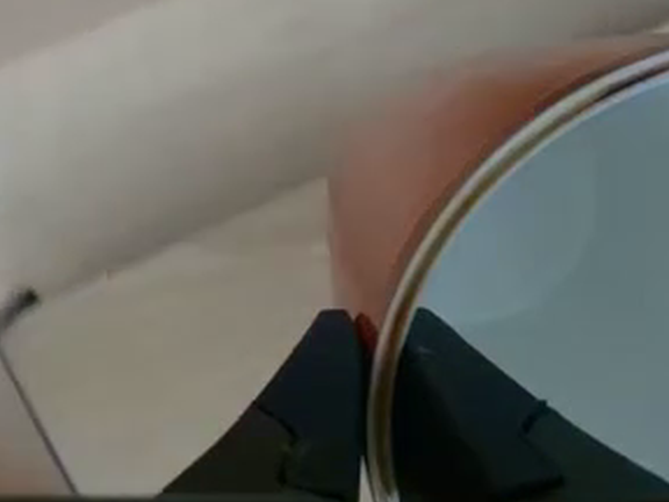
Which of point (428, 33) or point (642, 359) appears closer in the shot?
point (642, 359)

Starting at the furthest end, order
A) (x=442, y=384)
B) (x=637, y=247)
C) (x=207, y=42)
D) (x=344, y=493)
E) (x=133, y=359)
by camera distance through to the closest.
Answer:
(x=207, y=42) > (x=133, y=359) > (x=637, y=247) > (x=442, y=384) > (x=344, y=493)

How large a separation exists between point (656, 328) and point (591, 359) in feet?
0.042

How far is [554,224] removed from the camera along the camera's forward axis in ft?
0.483

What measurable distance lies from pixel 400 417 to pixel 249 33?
260 mm

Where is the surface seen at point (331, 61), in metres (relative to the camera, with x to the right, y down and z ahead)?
(-0.002, -0.081, 0.318)

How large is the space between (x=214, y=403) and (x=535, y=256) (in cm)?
17.4

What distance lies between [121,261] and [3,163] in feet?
0.205

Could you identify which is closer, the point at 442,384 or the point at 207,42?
the point at 442,384

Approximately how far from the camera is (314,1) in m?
0.311

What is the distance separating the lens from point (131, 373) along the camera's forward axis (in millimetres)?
279

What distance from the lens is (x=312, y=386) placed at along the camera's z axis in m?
0.078

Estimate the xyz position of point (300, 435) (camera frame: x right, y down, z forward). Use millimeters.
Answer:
(-3, 16, 68)

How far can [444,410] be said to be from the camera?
74mm

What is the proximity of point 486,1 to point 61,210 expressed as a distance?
20.3cm

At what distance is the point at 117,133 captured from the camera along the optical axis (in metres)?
0.303

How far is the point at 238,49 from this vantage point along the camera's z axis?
308 mm

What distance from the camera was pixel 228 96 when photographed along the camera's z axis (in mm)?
311

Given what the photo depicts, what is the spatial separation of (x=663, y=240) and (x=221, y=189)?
0.208 metres

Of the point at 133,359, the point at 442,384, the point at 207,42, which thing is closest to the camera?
the point at 442,384

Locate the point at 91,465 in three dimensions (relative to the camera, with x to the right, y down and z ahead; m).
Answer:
(-0.092, 0.081, 0.282)

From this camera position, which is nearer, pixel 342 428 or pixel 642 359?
pixel 342 428

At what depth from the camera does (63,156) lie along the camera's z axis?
0.300m
